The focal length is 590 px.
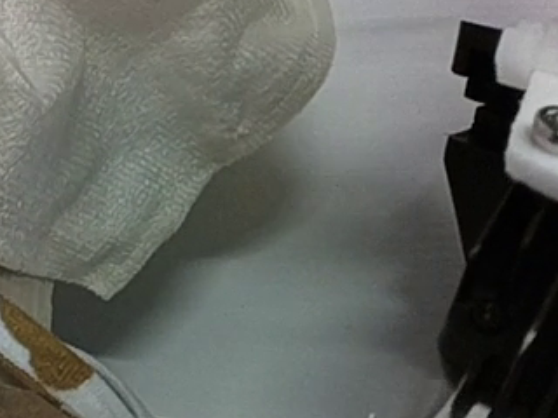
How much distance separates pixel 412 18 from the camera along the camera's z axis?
257 millimetres

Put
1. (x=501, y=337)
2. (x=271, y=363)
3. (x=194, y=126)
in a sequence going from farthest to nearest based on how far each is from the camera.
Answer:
(x=271, y=363) > (x=194, y=126) > (x=501, y=337)

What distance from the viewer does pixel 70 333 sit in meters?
0.242

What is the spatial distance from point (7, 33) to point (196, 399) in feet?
0.500

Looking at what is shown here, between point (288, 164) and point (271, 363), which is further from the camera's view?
point (288, 164)

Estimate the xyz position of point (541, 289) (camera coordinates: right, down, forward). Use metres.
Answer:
(0.030, 0.009, 0.063)

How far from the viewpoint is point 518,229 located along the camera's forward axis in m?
0.069

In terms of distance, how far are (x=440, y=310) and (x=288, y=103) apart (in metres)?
0.090

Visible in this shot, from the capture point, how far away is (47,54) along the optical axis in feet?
0.383

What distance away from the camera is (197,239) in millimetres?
243

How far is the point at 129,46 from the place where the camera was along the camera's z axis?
0.139m

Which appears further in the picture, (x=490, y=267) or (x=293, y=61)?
(x=293, y=61)

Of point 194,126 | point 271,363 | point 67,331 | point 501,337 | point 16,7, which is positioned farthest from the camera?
point 67,331

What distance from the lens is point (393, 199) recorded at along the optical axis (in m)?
0.224

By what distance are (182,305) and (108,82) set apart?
0.116 m

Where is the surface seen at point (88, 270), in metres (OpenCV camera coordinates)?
(-0.055, 0.017, 0.164)

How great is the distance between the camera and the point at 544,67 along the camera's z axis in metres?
0.084

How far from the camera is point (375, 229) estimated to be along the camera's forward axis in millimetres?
221

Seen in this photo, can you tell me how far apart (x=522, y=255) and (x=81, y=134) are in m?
0.108

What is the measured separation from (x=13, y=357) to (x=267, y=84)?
10.0 cm

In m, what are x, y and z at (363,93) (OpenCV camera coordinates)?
(0.036, -0.049, 0.248)

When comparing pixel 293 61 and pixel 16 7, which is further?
pixel 293 61

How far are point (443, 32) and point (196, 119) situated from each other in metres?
0.138
